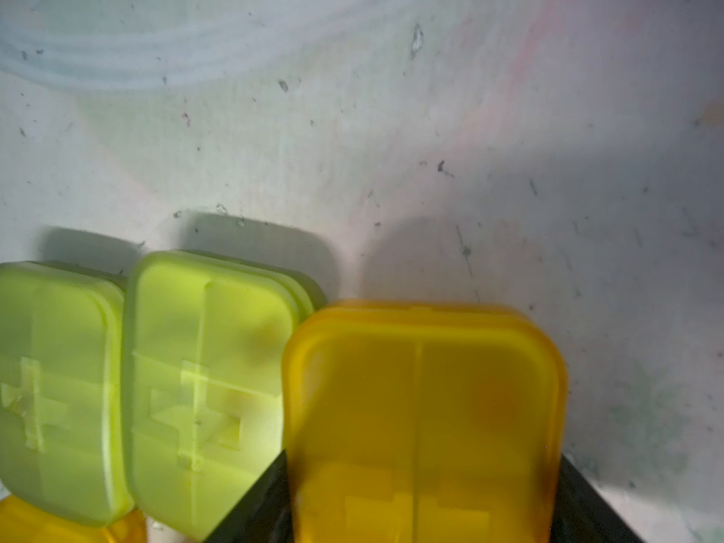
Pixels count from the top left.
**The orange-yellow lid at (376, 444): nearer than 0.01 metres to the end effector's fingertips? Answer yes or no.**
No

